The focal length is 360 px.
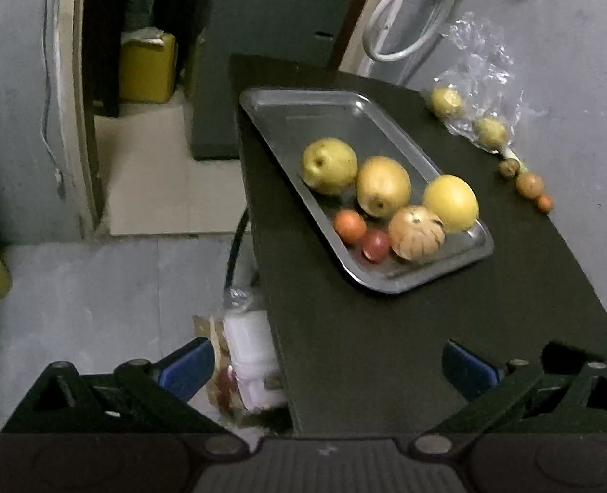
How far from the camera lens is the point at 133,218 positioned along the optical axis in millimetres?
1156

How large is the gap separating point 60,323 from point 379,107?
38.68 inches

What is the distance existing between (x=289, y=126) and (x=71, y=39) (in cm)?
62.8

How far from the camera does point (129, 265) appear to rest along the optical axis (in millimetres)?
1042

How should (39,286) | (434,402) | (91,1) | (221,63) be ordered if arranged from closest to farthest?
1. (434,402)
2. (91,1)
3. (39,286)
4. (221,63)

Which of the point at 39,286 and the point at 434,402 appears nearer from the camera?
the point at 434,402

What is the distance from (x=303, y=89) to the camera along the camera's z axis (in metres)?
0.444

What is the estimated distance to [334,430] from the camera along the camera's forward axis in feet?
0.672

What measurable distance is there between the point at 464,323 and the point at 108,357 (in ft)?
2.943

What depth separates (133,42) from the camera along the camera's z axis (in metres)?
1.265

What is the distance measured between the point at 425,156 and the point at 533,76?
319mm

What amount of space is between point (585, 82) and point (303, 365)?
580 millimetres

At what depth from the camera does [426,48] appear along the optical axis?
2.461 ft

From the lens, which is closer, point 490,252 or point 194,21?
point 490,252

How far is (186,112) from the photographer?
4.875 feet

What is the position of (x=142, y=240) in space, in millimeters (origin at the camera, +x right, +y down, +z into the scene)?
(-537, -21, 1112)

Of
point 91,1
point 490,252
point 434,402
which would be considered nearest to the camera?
point 434,402

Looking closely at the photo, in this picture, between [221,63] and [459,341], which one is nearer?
[459,341]

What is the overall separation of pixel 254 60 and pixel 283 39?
2.316 feet

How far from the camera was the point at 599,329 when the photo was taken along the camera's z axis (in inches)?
13.85

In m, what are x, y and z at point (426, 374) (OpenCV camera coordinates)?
(0.092, 0.097, 0.248)

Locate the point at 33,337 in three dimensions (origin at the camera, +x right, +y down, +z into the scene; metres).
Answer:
(-0.779, 0.249, 0.786)

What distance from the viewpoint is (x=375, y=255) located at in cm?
29.6
